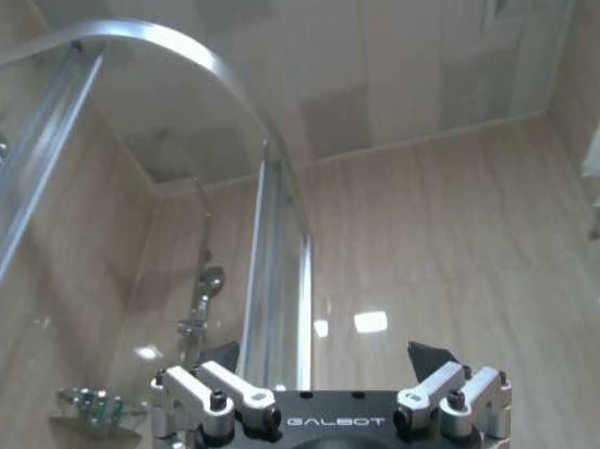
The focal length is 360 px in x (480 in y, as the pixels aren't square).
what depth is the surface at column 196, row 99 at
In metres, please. Approx. 1.478 m
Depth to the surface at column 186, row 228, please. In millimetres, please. Approx. 1693 mm
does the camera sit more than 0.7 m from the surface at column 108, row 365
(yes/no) Yes
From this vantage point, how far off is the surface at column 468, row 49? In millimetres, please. Approx. 1309 mm
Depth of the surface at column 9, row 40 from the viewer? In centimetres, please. Approx. 121.0 cm
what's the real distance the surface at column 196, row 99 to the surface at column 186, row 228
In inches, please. Approx. 18.6 in
